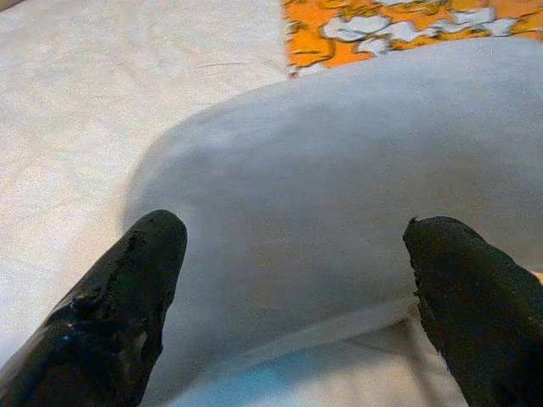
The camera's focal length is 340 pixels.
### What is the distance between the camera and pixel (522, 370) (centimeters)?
5.8

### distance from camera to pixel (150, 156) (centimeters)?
19.8

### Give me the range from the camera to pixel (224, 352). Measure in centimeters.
15.1

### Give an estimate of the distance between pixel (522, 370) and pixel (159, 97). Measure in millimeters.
544

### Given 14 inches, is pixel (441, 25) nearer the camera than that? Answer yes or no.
no

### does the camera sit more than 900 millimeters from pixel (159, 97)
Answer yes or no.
no

